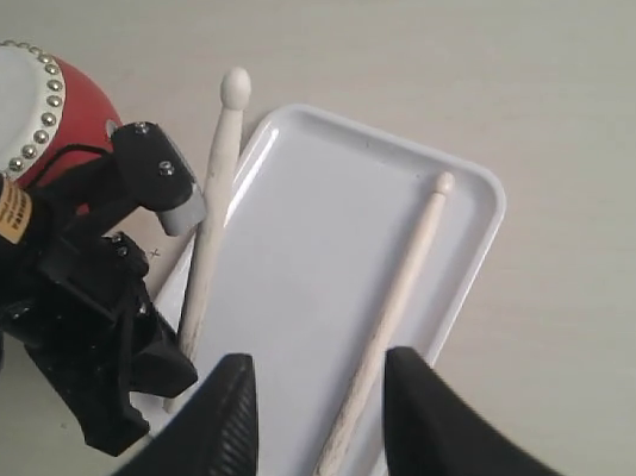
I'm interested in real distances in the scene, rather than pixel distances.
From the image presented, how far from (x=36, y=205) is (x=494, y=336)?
28.0 cm

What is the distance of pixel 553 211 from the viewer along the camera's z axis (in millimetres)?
402

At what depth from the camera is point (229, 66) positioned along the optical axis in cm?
51.3

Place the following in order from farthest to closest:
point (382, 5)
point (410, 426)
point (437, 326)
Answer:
1. point (382, 5)
2. point (437, 326)
3. point (410, 426)

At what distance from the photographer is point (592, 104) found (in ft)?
1.388

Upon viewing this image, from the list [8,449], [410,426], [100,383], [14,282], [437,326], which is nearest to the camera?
[410,426]

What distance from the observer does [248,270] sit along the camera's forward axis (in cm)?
43.9

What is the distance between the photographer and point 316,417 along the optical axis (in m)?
0.390

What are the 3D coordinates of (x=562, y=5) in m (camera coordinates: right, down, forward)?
(0.187, -0.179, 0.456)

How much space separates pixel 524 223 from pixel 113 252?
0.267 metres

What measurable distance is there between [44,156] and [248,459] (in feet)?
1.154

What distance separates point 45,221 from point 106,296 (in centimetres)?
4.6

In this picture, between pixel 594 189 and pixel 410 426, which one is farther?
pixel 594 189

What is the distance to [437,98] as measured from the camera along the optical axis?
454mm

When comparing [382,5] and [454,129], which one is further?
[382,5]

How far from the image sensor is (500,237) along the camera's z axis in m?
0.404

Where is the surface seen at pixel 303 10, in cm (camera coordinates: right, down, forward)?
(-1.3, -20.0, 51.5)

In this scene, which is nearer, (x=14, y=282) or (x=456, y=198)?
(x=14, y=282)

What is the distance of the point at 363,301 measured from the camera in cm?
41.0

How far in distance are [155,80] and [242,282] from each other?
21.7 centimetres

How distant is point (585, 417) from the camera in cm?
35.4

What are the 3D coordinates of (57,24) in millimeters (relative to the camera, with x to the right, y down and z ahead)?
(-257, -211, 579)

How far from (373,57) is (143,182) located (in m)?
0.265
